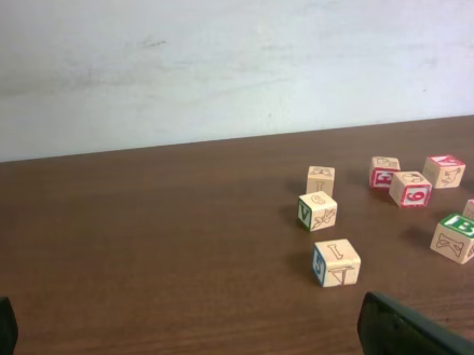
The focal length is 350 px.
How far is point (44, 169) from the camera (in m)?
0.610
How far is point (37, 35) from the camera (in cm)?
54.7
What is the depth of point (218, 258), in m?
0.372
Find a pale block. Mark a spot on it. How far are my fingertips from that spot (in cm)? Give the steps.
Where the fingertips would meet: at (186, 314), depth ≈ 9.5 cm
Pale block: at (336, 263), depth ≈ 31.0 cm
Ahead = object depth − fingertip depth = 31.0 − 9.5 = 21.5 cm
Right of the fingertips ≈ 13.1 cm
Down from the fingertips ≈ 3.1 cm
Total distance = √(ahead² + right² + down²) = √(21.5² + 13.1² + 3.1²) = 25.4 cm
